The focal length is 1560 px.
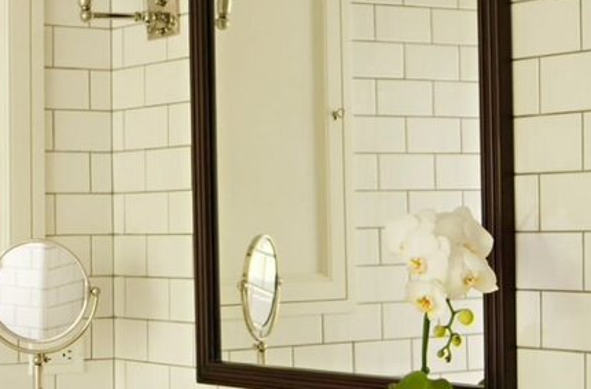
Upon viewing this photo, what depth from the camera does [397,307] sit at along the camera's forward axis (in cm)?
258

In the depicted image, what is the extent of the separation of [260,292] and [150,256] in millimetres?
413

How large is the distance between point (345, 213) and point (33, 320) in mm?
751

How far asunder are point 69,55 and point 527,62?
1250mm

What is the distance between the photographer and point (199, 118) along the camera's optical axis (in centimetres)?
307

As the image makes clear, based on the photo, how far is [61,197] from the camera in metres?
3.31

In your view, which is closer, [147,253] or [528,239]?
[528,239]

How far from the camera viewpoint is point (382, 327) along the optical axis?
261cm

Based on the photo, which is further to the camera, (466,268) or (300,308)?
(300,308)

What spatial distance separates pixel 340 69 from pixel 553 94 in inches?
18.5

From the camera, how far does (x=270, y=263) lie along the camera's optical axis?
290cm

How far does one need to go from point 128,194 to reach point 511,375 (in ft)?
3.91

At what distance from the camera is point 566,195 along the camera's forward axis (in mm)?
2332

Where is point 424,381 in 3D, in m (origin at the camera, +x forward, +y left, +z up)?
(2.35, -0.19, -0.28)

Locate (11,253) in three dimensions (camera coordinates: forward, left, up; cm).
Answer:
(308, 57, -12)

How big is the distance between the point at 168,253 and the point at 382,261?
2.34 feet

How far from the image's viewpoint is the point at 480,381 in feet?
8.02

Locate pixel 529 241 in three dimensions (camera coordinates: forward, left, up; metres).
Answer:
(2.39, -0.35, -0.07)

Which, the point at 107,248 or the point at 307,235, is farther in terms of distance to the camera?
the point at 107,248

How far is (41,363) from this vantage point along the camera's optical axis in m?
3.07

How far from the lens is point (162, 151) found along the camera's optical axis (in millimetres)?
3227

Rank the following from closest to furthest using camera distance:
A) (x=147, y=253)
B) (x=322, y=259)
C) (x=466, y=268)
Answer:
1. (x=466, y=268)
2. (x=322, y=259)
3. (x=147, y=253)

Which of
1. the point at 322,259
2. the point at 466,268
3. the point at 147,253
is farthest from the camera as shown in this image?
the point at 147,253
